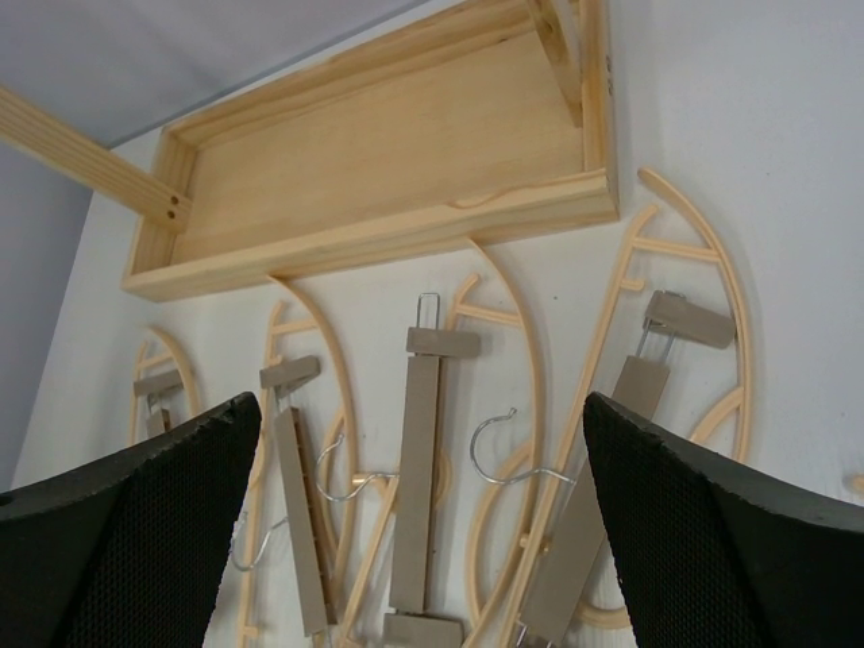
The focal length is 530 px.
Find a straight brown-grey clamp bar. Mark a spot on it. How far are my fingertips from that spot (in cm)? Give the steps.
Where the fingertips would meet: pixel (418, 400), depth: about 14.9 cm
Straight brown-grey clamp bar: pixel (670, 316), depth: about 35.7 cm
Ahead = object depth - fingertip depth = 35.7 - 14.9 = 20.8 cm
Right of the fingertips: about 16.5 cm
Down from the fingertips: about -2.8 cm
Distance = sqrt(ahead^2 + right^2 + down^2) = sqrt(20.8^2 + 16.5^2 + (-2.8)^2) = 26.7 cm
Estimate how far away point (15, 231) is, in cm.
79.8
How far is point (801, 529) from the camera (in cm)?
6.1
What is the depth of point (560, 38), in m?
0.36
